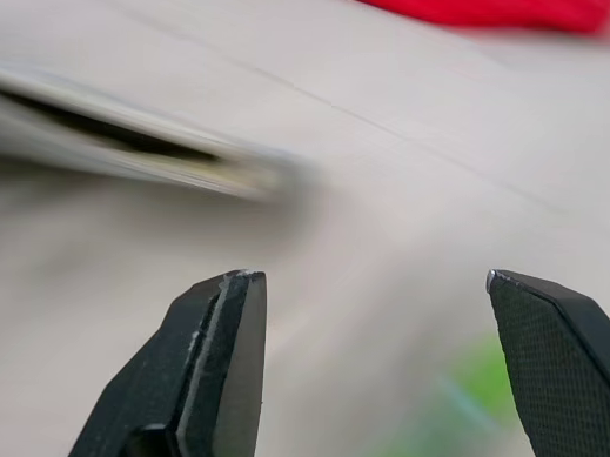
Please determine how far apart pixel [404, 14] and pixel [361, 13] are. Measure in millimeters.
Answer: 41 mm
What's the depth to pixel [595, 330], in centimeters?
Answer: 7 cm
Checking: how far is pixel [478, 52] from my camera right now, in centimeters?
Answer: 37 cm
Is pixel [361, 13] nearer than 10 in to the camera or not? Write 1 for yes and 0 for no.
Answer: 0
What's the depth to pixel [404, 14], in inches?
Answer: 16 in
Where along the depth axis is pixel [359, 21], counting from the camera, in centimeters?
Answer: 39 cm
